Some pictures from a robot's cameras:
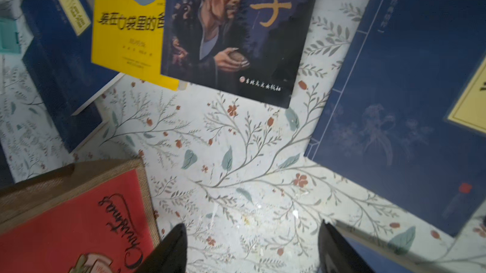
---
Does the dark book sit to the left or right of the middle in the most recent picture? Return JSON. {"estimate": "right"}
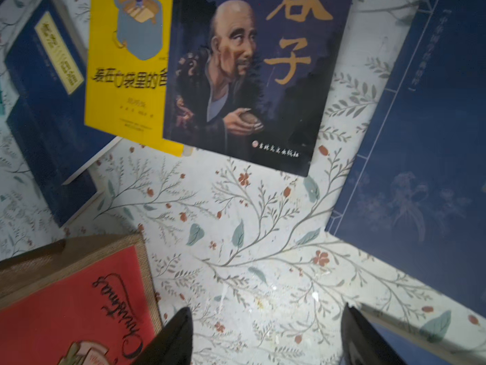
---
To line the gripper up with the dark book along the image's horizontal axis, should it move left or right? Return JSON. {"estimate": "right"}
